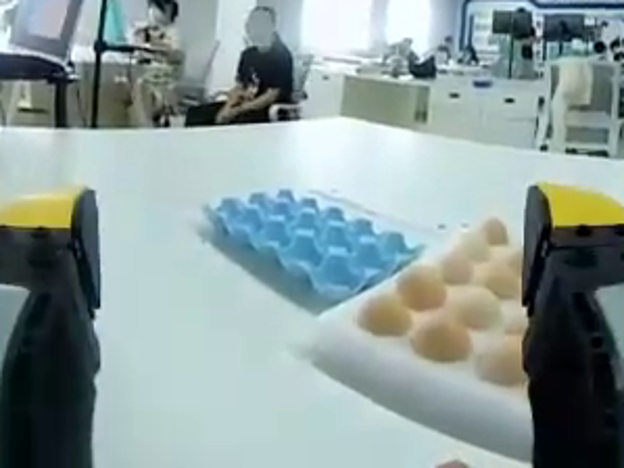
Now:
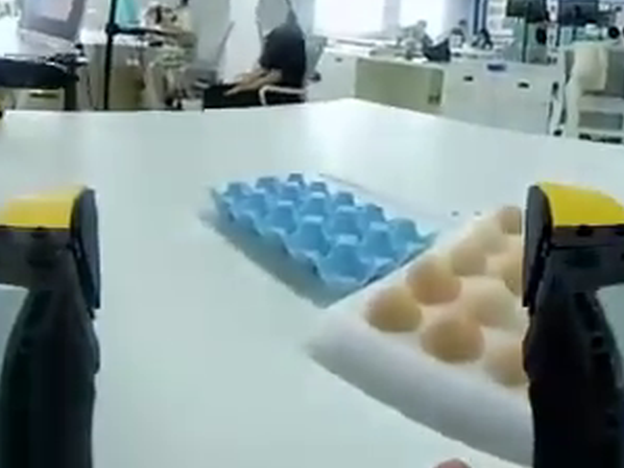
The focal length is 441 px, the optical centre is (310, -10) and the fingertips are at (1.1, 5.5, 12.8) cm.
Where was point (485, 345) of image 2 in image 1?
[473, 348]
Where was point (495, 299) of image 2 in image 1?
[480, 305]
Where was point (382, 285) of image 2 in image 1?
[373, 293]
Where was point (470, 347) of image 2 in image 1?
[459, 350]
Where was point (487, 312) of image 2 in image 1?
[473, 317]
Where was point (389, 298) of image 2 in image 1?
[380, 305]
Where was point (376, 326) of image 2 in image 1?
[369, 331]
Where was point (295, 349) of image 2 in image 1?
[289, 354]
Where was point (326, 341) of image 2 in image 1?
[320, 346]
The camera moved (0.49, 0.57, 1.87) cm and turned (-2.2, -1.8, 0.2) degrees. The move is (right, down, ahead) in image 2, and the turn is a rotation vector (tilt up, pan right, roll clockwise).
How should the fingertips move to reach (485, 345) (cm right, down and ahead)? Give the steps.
Match in image 1: (473, 348)
Lens distortion: too large to triangulate
Estimated depth ≈ 19.2 cm
Right of the camera ≈ 10.9 cm
Down from the camera ≈ 22.3 cm
From the fingertips = (right, down, depth) − fingertips = (10.9, 22.3, 19.2) − (1.1, 5.5, 12.8) = (9.8, 16.8, 6.4) cm
Between the fingers? no
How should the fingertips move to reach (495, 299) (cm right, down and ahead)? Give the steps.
Match in image 1: (480, 305)
Lens distortion: too large to triangulate
Estimated depth ≈ 23.5 cm
Right of the camera ≈ 13.1 cm
Down from the camera ≈ 21.9 cm
From the fingertips = (right, down, depth) − fingertips = (13.1, 21.9, 23.5) − (1.1, 5.5, 12.8) = (12.0, 16.4, 10.7) cm
Between the fingers? no
